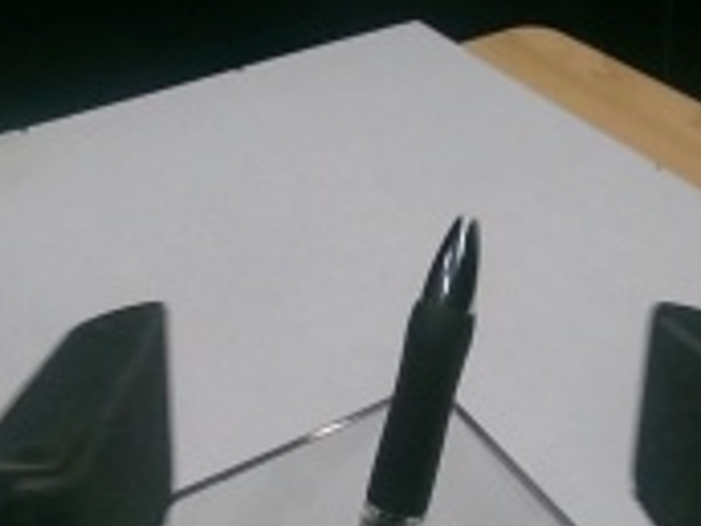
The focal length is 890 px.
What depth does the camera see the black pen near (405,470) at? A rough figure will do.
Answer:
Roughly 16 cm
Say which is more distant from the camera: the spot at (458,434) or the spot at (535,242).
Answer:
The spot at (535,242)
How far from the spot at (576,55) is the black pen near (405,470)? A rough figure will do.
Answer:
Roughly 47 cm
